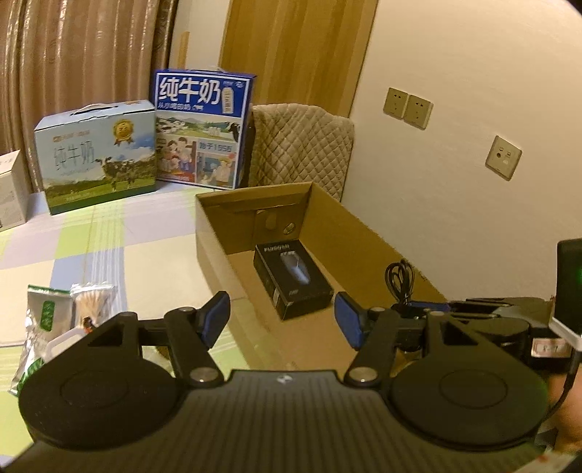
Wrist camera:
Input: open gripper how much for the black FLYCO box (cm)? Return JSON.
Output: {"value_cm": 8.6}
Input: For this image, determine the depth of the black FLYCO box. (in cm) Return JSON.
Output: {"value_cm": 39.0}
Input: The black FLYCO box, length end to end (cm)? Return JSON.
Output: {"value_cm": 12.7}
